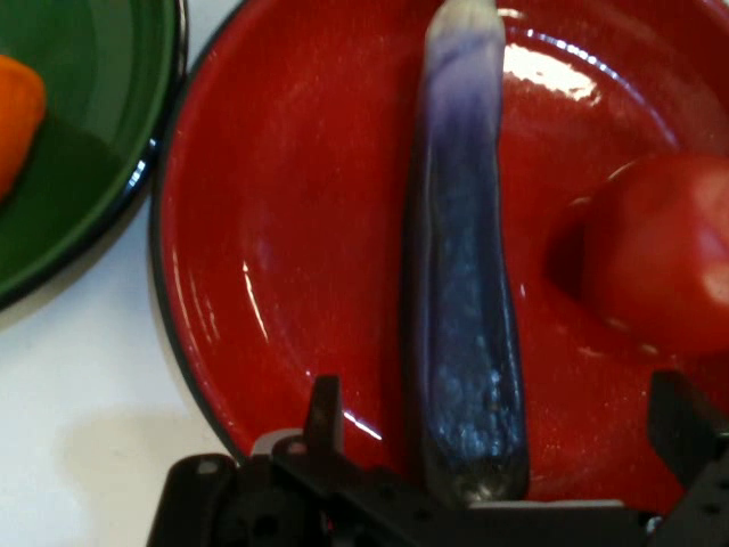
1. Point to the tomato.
column 660, row 262
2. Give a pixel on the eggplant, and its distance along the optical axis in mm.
column 461, row 286, 230 mm
